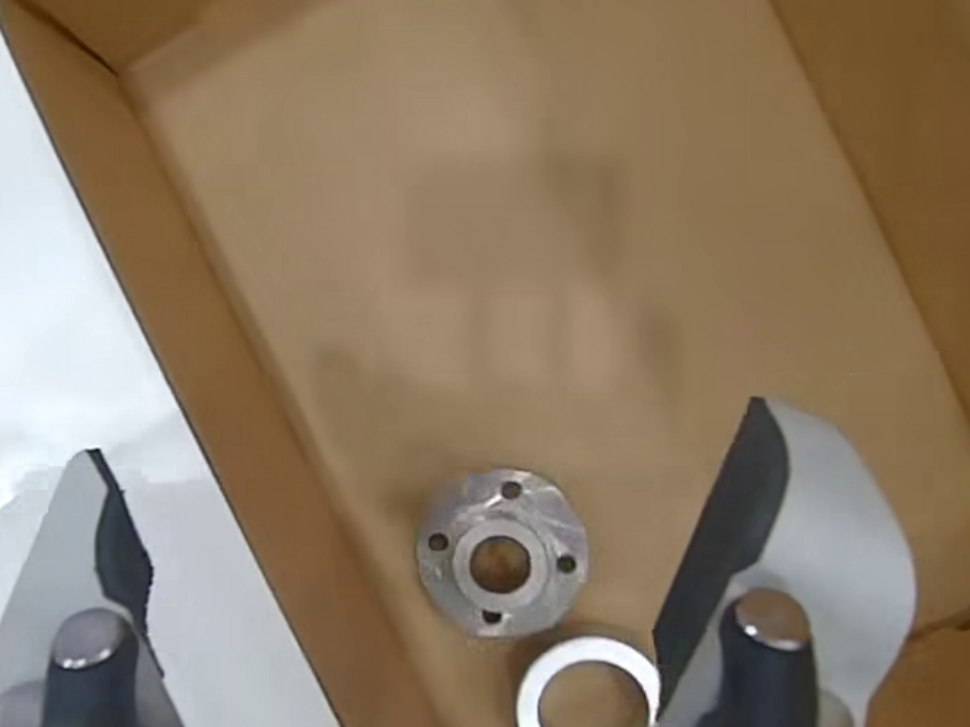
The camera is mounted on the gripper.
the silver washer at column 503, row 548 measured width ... 2.2 inches
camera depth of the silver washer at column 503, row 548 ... 8.9 inches
